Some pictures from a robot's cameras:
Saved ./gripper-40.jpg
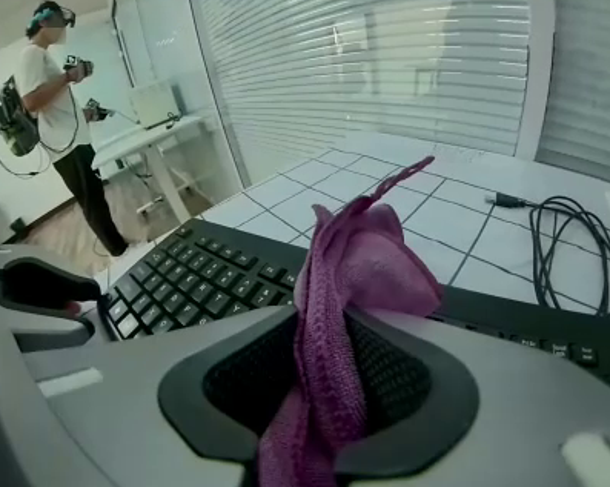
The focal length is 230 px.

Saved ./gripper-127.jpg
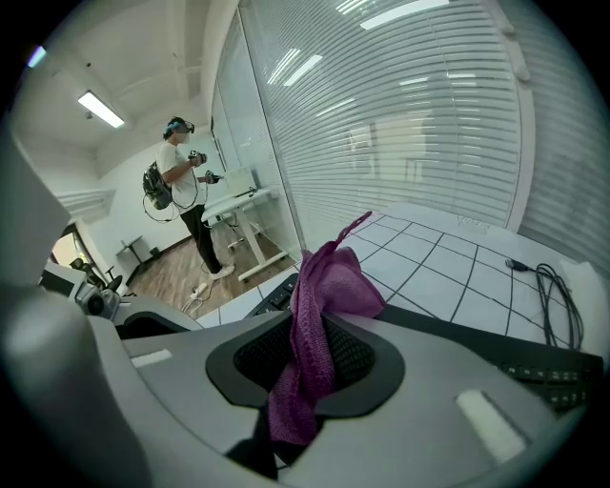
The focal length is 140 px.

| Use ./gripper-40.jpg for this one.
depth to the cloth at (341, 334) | 102 millimeters. |
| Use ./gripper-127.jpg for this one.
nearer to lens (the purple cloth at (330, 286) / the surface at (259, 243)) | The purple cloth at (330, 286). |
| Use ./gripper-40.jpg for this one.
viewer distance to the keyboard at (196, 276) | 184 millimeters. |
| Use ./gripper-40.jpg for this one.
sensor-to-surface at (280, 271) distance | 171 millimeters. |
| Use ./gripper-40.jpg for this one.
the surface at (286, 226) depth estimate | 250 millimeters. |
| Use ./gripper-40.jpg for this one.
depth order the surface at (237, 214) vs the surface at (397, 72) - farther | The surface at (397, 72). |
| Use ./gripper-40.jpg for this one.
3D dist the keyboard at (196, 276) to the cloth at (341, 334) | 133 millimeters. |
